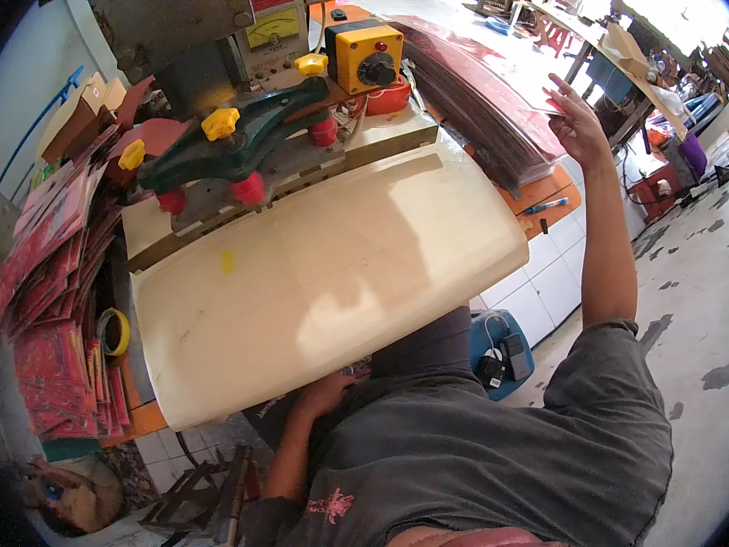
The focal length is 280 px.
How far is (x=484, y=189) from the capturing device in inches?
17.62

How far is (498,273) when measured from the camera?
16.41 inches

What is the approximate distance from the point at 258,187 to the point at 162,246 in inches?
8.41

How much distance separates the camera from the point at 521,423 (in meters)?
0.225

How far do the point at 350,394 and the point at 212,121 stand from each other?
0.482 m

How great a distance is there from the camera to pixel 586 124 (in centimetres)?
27.5

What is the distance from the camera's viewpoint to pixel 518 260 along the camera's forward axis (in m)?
0.423

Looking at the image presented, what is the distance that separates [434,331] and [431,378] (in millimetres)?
98

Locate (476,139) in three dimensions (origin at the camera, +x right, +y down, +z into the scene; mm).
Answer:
(221, -265, 478)

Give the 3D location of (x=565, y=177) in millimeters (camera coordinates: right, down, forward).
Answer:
(446, -212, 478)

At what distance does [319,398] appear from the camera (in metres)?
0.494

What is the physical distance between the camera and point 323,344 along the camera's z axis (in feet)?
1.219

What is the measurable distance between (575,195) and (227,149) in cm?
63.7

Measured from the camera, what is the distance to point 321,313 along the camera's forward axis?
14.99 inches

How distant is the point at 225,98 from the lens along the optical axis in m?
0.207

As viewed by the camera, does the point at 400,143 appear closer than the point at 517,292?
Yes

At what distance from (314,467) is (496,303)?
113.5cm

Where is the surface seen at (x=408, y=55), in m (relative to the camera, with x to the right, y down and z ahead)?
(0.097, -0.509, 0.501)

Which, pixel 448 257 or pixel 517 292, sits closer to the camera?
pixel 448 257

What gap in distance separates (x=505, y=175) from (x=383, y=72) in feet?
1.063
